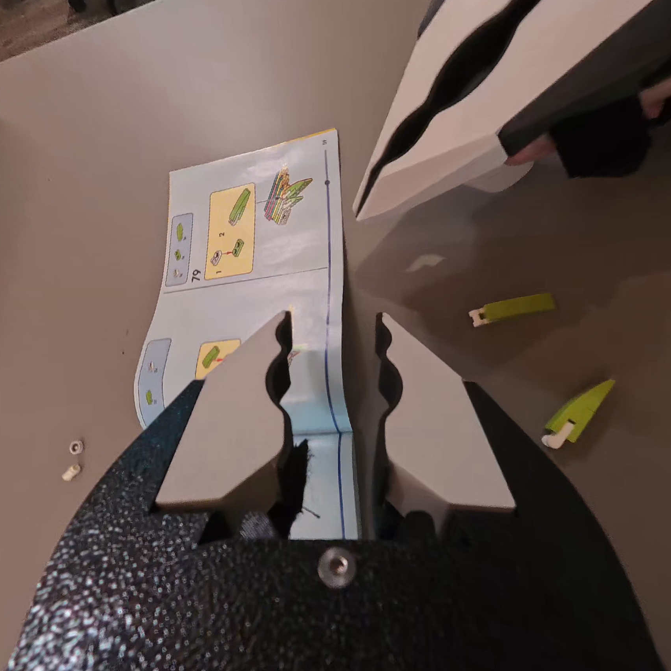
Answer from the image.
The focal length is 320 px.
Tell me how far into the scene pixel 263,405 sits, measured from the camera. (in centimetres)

8.4 cm.

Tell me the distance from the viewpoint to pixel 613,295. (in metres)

That's 0.150 m.

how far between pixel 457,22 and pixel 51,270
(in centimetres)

The distance is about 30.3 cm.

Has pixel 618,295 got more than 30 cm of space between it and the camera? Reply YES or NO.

NO

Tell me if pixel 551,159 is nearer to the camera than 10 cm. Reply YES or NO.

NO

